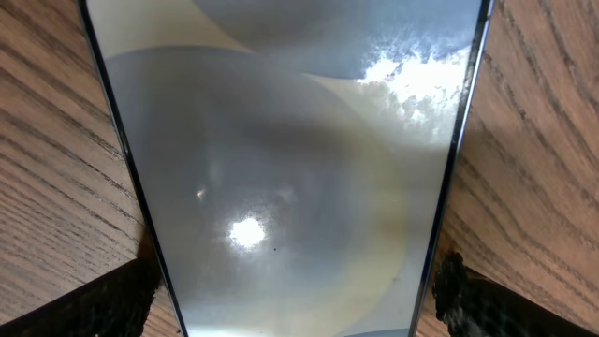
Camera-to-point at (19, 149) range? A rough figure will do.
8 cm
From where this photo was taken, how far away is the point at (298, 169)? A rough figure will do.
7 cm
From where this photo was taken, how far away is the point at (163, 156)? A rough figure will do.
7 cm
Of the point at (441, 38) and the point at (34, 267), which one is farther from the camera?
the point at (34, 267)
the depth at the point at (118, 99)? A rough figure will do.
7 cm
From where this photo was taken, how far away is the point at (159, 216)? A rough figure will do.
8 cm
